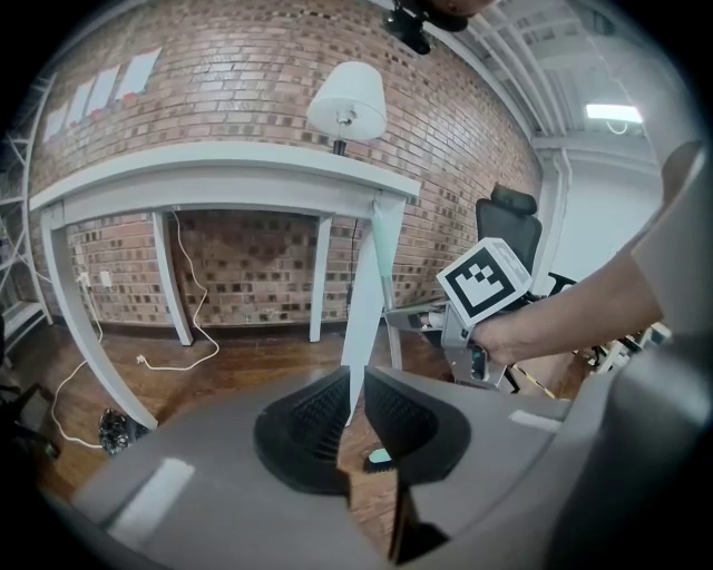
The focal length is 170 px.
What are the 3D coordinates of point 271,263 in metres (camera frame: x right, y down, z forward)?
(-0.401, -0.108, 0.755)

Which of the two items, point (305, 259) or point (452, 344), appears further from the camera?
point (305, 259)

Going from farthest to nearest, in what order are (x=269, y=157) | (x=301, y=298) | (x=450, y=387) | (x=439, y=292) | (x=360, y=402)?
(x=439, y=292)
(x=301, y=298)
(x=360, y=402)
(x=269, y=157)
(x=450, y=387)

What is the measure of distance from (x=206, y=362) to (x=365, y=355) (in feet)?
2.664

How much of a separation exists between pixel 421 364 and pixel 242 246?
1144 mm

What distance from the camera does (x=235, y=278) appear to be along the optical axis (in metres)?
0.713

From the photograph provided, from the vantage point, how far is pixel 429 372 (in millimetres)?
845

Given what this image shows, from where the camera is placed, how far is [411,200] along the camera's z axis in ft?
2.971

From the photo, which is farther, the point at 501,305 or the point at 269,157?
the point at 269,157

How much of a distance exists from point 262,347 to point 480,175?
6.523 ft

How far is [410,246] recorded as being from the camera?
102.8cm

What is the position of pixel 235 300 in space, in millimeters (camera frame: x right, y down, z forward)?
(-607, 74, 748)

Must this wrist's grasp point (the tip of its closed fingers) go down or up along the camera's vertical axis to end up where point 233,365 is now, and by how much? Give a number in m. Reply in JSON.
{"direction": "down", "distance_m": 0.333}

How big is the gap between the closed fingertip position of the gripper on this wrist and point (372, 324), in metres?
0.245

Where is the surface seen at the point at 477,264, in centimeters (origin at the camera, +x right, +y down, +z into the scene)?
(11.9, -2.1, 14.0)

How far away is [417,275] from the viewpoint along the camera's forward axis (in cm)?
114.4

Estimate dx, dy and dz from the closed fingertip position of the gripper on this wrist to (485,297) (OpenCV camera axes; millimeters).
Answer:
(117, -42, 25)

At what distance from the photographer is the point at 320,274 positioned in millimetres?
789

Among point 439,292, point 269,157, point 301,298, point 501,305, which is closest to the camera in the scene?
point 501,305

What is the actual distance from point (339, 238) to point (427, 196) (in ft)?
2.078

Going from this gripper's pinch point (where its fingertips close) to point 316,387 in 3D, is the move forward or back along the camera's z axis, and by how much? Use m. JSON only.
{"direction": "back", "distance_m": 0.034}

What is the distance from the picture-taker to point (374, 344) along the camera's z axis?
101.5 cm

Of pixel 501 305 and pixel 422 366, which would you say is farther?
pixel 422 366

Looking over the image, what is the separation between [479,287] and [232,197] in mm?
313

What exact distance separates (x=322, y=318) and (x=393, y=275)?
20.82 inches

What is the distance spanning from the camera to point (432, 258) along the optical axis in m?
1.142

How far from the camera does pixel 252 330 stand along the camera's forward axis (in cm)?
83.0
